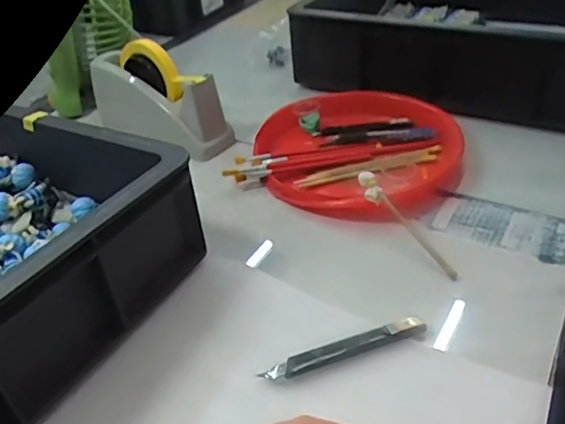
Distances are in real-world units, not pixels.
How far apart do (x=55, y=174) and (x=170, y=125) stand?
19.1 cm

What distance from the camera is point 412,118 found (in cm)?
75.7

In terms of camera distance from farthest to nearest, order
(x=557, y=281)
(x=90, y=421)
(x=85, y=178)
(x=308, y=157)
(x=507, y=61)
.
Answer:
(x=507, y=61) → (x=308, y=157) → (x=85, y=178) → (x=557, y=281) → (x=90, y=421)

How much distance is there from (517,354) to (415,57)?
604 millimetres

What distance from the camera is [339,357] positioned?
412mm

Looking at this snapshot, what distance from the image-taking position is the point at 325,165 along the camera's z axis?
66.7 centimetres

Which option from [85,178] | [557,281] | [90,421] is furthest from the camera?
[85,178]

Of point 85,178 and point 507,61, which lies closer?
point 85,178

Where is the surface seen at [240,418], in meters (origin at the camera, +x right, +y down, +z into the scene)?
(-0.030, 0.150, 0.387)

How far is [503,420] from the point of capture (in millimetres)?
373

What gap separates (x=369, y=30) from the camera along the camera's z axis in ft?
3.042

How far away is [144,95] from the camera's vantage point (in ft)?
2.453

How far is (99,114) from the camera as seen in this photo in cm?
81.5

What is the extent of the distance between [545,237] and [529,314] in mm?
123

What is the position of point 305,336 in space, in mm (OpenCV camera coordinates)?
(19, 103, 440)

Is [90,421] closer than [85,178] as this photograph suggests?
Yes

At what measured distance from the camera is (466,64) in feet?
2.683

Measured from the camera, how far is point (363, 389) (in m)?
0.395

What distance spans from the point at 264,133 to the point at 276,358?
35.8 centimetres

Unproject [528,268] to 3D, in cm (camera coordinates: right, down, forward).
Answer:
(22.9, 5.3, 49.7)

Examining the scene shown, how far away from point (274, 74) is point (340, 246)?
53.2cm

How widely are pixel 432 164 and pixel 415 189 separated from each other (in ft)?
0.286

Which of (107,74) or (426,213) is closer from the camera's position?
(426,213)
